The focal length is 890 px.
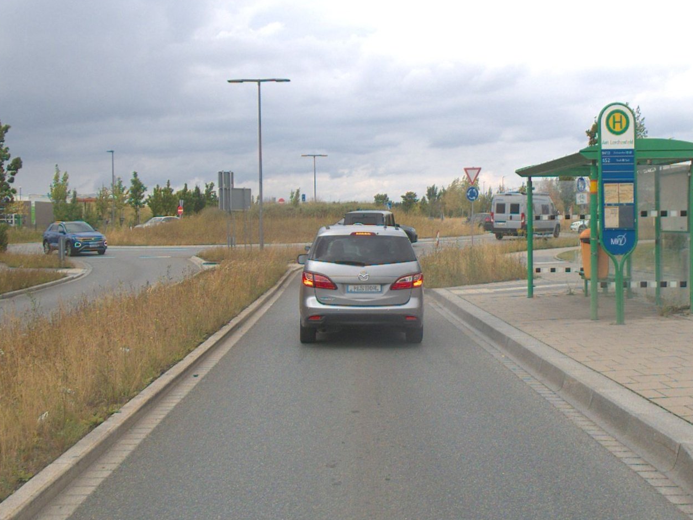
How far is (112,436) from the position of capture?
6.37m

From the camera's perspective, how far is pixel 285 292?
2275cm

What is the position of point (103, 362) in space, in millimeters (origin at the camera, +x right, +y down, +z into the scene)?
(-2372, 955, 8809)

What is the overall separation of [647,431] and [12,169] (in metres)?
39.7

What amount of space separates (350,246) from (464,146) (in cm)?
2646

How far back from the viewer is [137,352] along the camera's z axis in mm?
9393

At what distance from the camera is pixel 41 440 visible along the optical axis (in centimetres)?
624

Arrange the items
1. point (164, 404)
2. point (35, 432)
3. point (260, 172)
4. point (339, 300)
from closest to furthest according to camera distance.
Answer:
point (35, 432), point (164, 404), point (339, 300), point (260, 172)

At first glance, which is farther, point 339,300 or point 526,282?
point 526,282

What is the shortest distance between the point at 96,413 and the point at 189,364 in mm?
2797

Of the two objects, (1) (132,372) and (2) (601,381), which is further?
(1) (132,372)

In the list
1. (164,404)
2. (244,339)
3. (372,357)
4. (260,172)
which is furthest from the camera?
(260,172)

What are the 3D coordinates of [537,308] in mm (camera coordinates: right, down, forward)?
(3257, 785, 15165)

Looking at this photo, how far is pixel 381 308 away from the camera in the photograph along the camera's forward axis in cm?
1174

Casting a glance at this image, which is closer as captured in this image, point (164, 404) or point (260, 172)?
point (164, 404)

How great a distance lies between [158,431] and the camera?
23.0 feet

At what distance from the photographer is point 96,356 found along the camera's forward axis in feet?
28.1

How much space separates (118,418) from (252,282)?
505 inches

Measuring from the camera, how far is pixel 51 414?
21.9ft

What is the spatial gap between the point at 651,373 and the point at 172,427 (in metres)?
4.48

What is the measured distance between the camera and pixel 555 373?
9.35 metres

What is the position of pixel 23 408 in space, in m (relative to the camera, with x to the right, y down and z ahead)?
(-2.34, 1.03, 6.58)

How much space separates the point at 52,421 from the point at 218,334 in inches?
241
